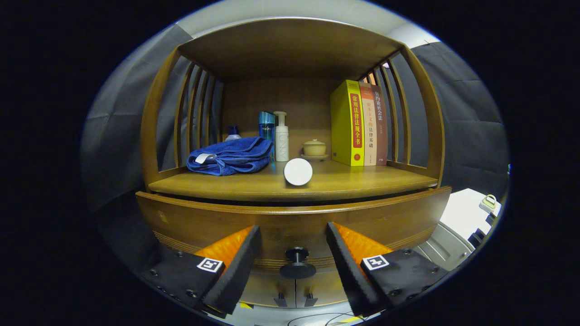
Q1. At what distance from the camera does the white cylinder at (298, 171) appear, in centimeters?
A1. Its depth is about 21 cm.

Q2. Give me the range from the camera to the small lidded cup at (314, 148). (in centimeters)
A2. Its depth is about 51 cm.

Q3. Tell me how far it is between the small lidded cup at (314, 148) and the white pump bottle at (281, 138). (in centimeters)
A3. Looks like 13 cm.

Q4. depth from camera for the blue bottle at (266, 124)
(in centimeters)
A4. That's 50 cm.

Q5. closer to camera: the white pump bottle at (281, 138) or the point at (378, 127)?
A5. The point at (378, 127) is the nearer one.

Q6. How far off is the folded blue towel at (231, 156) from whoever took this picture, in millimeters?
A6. Roughly 321 mm.

